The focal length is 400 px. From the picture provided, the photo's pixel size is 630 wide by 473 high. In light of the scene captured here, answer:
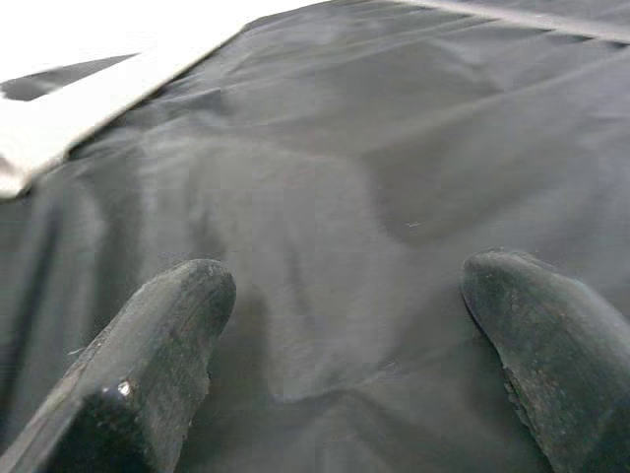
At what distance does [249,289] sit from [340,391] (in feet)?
0.138

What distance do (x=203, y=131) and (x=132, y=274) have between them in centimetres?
11.4

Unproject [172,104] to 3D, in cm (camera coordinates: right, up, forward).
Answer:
(-10.2, 9.0, 28.5)

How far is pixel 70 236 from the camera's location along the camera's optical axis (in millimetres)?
154

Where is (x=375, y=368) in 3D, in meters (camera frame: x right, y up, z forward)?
(0.015, -0.033, 0.095)

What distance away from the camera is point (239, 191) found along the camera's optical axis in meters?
0.158

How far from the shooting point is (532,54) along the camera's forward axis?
0.215 meters

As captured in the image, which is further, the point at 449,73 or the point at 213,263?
the point at 449,73

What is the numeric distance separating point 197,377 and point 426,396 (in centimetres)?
5.0

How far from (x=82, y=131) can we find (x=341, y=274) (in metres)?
0.226

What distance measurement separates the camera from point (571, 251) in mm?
109

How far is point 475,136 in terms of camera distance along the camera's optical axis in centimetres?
15.6

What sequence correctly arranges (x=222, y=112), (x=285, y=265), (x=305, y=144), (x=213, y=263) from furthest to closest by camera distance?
1. (x=222, y=112)
2. (x=305, y=144)
3. (x=285, y=265)
4. (x=213, y=263)

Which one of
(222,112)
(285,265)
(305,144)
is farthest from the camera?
(222,112)

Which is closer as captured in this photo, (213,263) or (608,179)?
(213,263)

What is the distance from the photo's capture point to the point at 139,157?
0.686 ft

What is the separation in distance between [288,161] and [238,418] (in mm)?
105

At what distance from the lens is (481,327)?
0.099m

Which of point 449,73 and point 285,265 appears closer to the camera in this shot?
point 285,265

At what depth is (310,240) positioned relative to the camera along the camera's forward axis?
130 millimetres

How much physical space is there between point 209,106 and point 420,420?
0.231 meters

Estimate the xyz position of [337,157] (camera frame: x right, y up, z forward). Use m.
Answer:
(0.009, 0.029, 0.160)

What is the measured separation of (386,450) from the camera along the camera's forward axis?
3.20 inches
